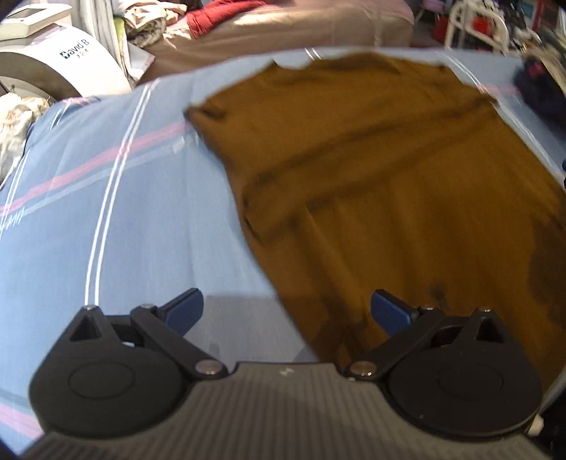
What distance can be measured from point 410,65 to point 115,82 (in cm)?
95.6

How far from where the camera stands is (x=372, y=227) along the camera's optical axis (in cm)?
19.4

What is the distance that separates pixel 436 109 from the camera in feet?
0.883

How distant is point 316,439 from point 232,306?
0.447 feet

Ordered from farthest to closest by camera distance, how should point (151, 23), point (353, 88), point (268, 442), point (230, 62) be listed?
point (151, 23) → point (230, 62) → point (353, 88) → point (268, 442)

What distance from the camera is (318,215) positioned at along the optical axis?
7.98 inches

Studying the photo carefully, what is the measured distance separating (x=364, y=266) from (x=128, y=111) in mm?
402

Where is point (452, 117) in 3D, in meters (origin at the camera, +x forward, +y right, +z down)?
(0.270, 0.220, -0.140)

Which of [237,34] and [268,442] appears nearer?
[268,442]

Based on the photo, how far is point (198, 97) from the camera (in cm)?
33.2

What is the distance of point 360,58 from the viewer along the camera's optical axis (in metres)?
0.346

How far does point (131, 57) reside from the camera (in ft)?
2.648

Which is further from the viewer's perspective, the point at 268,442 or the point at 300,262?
the point at 300,262

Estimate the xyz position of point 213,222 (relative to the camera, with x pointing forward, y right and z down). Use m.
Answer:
(0.209, -0.054, -0.003)

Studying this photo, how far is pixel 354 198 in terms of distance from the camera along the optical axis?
0.689 ft

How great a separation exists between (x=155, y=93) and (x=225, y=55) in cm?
75.0

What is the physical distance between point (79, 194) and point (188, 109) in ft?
0.565

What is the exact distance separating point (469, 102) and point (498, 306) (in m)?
0.287

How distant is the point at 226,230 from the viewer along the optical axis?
0.667 feet

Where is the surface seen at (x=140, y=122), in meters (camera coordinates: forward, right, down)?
(0.318, -0.199, -0.146)

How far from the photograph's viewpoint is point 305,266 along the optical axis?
179 millimetres

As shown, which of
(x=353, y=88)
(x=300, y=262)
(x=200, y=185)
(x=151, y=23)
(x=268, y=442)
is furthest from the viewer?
(x=151, y=23)

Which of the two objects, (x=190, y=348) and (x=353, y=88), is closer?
(x=190, y=348)
